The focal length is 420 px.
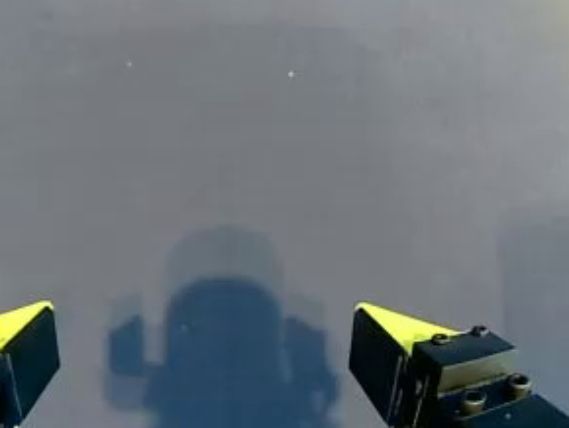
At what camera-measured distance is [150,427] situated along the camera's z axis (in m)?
0.22

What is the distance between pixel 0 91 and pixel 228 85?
0.545 feet

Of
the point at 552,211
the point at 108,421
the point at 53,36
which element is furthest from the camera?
the point at 552,211

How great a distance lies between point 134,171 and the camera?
0.788ft

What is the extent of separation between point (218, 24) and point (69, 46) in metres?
0.11

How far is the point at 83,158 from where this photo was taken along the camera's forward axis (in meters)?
0.24

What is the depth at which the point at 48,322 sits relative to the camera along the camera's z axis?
0.332 ft

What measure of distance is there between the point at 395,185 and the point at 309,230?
0.210ft

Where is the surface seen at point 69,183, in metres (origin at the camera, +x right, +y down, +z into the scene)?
(-0.134, -0.017, 0.233)

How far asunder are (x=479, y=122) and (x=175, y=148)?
8.53 inches

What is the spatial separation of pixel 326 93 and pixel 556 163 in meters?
0.20

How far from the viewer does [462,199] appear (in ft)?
0.87

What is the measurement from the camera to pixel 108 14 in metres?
0.25

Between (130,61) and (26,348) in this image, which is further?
(130,61)

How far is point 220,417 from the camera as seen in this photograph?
22.8 centimetres

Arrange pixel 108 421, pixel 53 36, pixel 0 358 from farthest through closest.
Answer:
pixel 53 36
pixel 108 421
pixel 0 358

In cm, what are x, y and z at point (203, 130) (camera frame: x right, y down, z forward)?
(-5.0, -5.2, 24.9)

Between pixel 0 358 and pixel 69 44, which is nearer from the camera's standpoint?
pixel 0 358

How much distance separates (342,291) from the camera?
0.25 metres

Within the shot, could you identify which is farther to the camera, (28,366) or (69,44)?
(69,44)

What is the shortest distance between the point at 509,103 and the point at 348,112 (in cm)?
14.0

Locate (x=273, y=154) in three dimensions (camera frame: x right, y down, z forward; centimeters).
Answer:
(-0.6, -3.7, 25.3)

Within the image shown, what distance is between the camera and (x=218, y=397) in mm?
229
